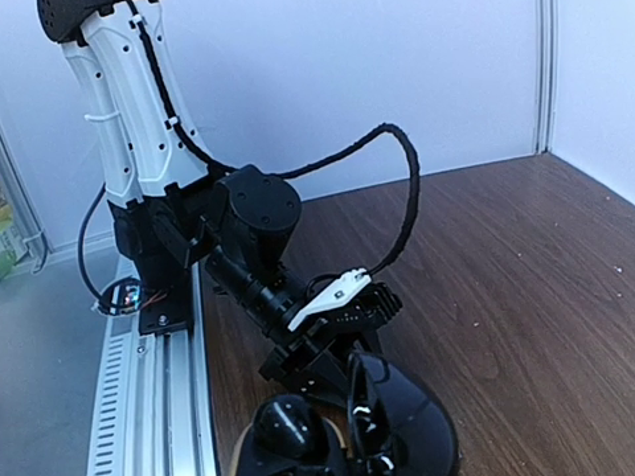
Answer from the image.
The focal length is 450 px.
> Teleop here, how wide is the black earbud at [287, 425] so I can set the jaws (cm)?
1.5 cm.
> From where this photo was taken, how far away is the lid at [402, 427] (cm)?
8.5 cm.
